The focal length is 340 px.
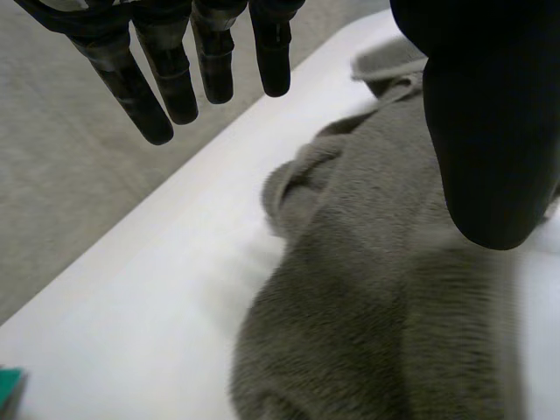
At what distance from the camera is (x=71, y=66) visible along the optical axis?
1.766 ft

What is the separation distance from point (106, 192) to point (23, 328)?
243 millimetres

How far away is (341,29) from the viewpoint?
2.780 feet

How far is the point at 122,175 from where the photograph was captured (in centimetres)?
62.1

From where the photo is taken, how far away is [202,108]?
67.6 cm

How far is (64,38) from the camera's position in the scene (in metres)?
0.524

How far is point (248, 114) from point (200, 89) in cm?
10.5

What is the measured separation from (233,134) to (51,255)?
0.380 m

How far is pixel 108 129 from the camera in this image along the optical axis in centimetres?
59.2

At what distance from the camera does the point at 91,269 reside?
52.8cm

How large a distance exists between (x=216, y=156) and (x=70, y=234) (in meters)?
0.284

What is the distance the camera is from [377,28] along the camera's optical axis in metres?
0.691

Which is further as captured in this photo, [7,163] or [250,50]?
[250,50]

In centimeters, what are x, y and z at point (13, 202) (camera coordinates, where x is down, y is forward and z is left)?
(-1.6, 53.0, 41.6)

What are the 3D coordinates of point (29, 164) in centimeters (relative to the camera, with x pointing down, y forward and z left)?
(-7.7, 53.4, 39.4)
